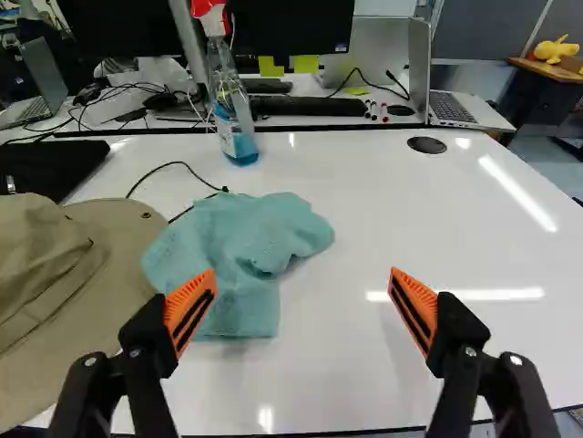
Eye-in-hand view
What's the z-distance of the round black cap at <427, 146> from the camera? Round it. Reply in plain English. Relative to the camera, the round black cap at <427, 146> sits at a depth of 52 cm.
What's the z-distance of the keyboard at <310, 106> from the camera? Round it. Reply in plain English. Relative to the camera, the keyboard at <310, 106> sits at a depth of 64 cm.
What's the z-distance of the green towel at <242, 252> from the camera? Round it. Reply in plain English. Relative to the camera, the green towel at <242, 252> sits at a depth of 24 cm.
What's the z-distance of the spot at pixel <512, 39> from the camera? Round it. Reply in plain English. Relative to the camera, the spot at pixel <512, 39> sits at a depth of 161 cm.
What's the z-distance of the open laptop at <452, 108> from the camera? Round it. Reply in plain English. Relative to the camera, the open laptop at <452, 108> sits at a depth of 66 cm.
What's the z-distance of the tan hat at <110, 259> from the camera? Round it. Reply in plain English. Relative to the camera, the tan hat at <110, 259> sits at a depth of 26 cm.
